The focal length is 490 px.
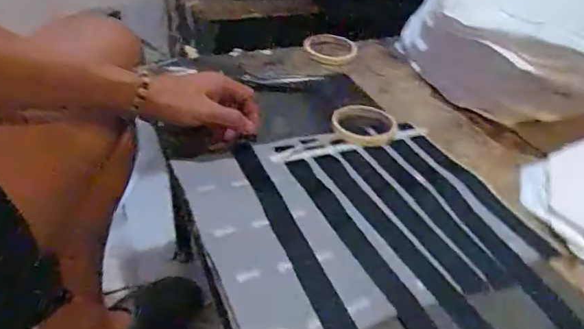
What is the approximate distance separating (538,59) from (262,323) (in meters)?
0.451

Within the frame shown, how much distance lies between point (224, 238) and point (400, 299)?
0.554 feet

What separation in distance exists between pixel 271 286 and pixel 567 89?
1.528 feet

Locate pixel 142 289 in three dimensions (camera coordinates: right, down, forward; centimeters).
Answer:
(-24.7, 21.0, 89.8)

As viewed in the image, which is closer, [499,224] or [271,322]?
[271,322]

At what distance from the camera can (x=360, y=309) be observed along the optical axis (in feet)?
1.354

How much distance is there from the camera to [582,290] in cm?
43.8

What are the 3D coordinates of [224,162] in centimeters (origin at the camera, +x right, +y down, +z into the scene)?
(-7.3, -0.3, 56.6)

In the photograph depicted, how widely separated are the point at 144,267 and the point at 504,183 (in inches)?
25.41

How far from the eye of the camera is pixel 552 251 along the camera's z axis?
47.8 centimetres

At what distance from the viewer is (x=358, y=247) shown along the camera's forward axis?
473 mm

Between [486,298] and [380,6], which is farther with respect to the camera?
[380,6]

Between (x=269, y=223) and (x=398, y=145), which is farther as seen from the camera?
(x=398, y=145)

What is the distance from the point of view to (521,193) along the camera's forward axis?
549 millimetres

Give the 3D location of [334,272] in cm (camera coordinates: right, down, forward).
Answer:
(4.0, 9.7, 44.6)

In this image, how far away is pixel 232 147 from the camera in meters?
0.591

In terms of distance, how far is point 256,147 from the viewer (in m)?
0.589

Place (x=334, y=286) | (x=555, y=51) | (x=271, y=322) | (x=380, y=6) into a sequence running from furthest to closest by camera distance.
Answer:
(x=380, y=6) → (x=555, y=51) → (x=334, y=286) → (x=271, y=322)

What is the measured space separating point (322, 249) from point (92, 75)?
0.280 meters

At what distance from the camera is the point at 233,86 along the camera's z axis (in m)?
0.575

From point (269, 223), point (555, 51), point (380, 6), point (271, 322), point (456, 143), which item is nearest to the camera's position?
point (271, 322)

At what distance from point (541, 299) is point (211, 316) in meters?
0.563

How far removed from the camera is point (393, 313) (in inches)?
16.20
